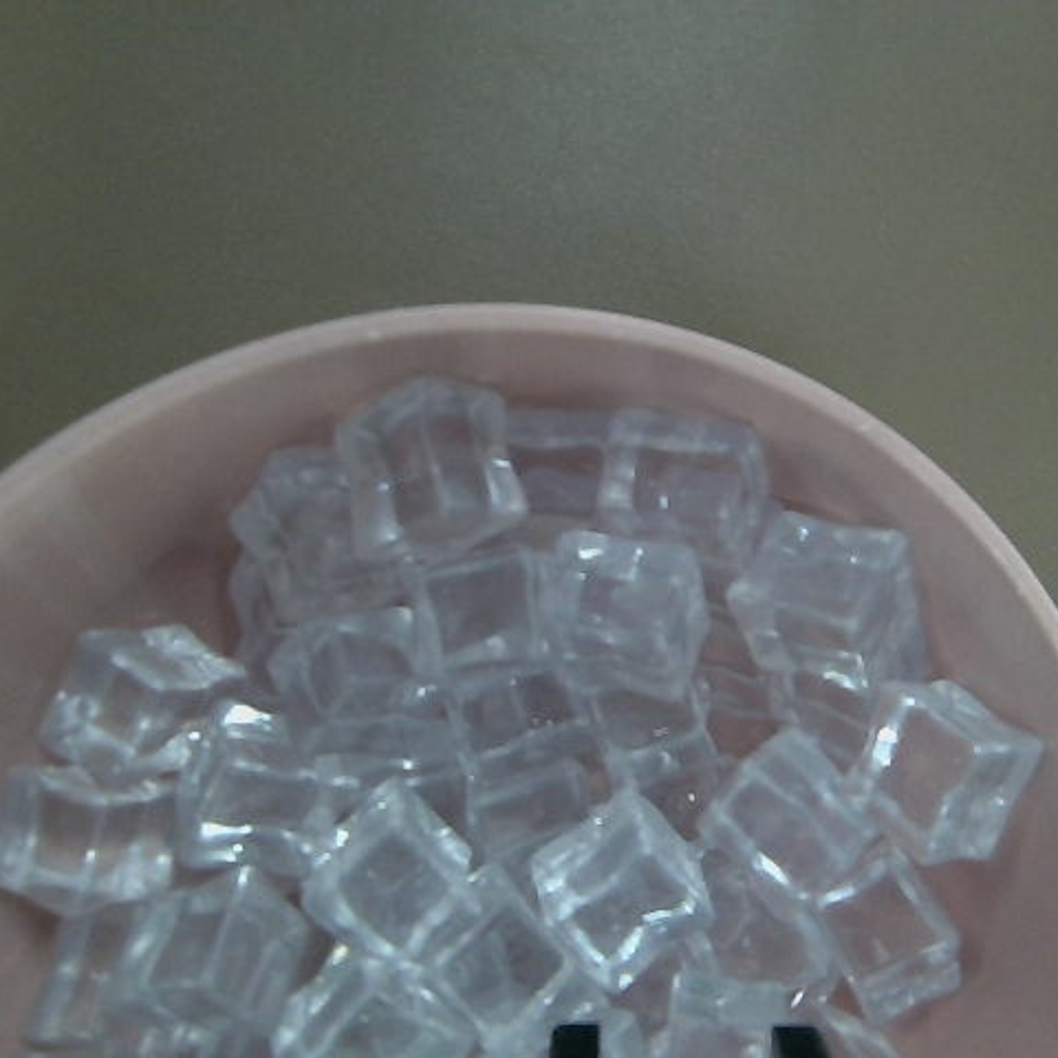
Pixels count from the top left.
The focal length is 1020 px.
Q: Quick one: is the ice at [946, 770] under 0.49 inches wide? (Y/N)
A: N
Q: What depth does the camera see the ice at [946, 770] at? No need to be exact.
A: 18 centimeters
